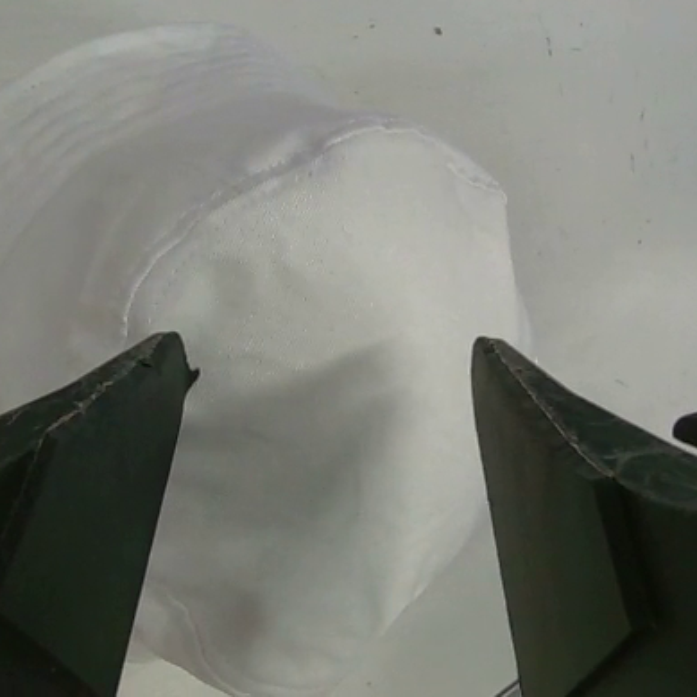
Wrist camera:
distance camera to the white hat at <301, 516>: 16 centimeters
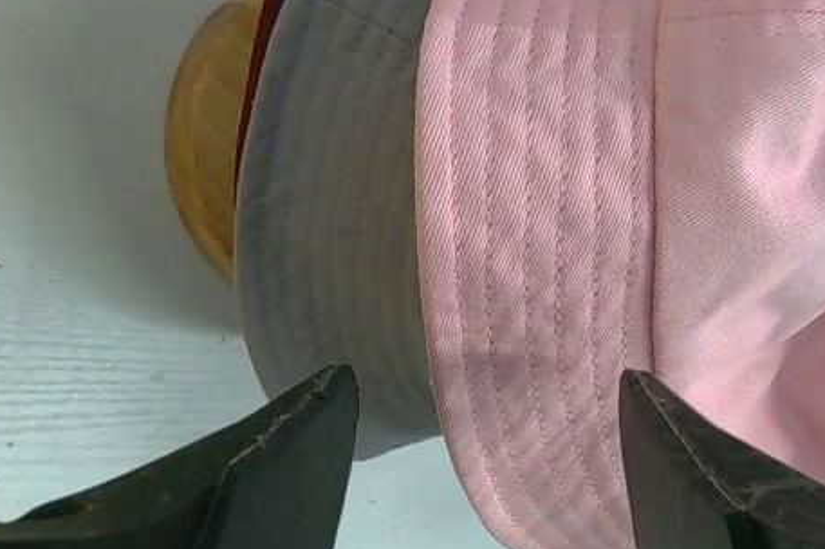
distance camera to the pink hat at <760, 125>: 14 centimeters
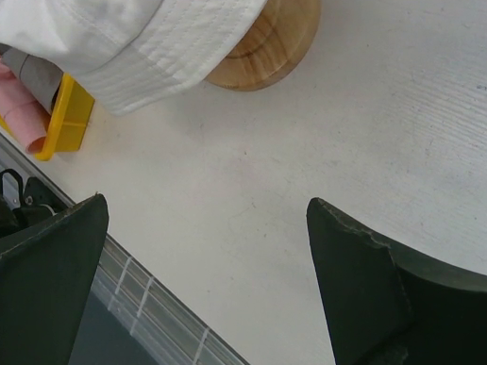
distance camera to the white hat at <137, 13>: 21 centimeters
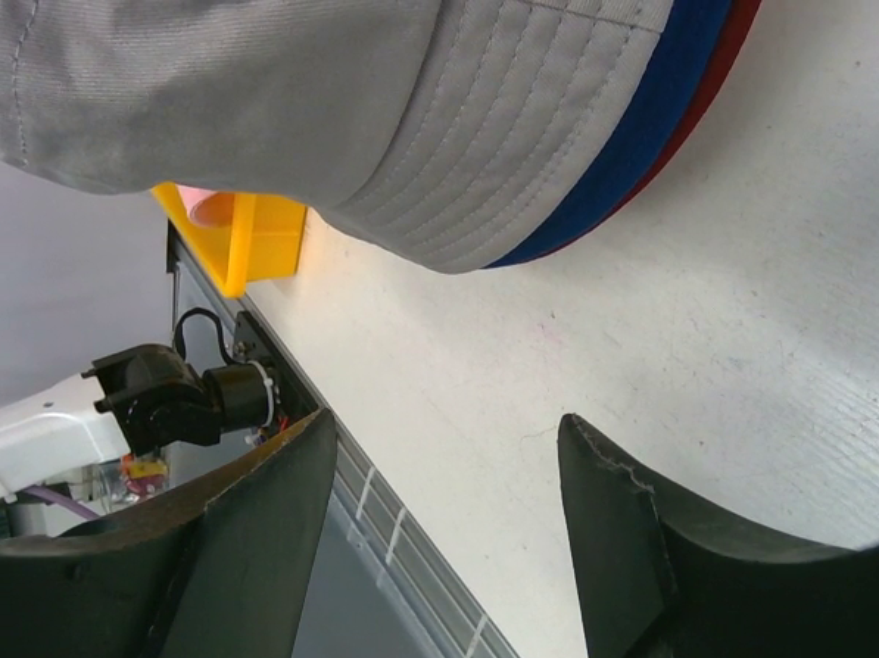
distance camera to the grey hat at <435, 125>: 14 centimeters
